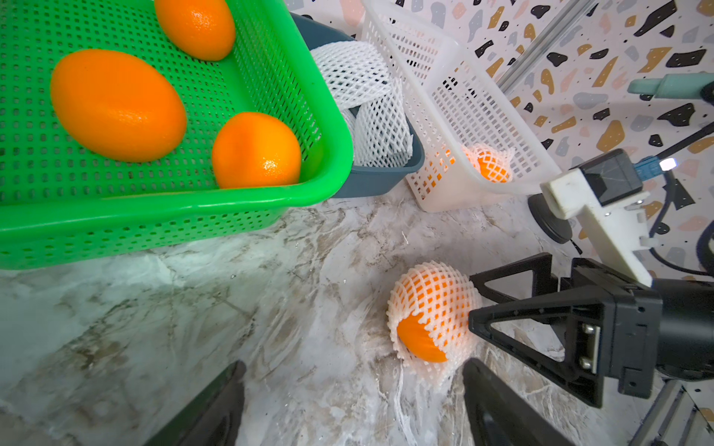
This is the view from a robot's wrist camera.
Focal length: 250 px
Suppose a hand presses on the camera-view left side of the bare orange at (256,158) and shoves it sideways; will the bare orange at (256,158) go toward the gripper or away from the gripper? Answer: toward the gripper
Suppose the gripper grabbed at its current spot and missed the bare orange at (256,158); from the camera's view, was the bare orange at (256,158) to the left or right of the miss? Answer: left
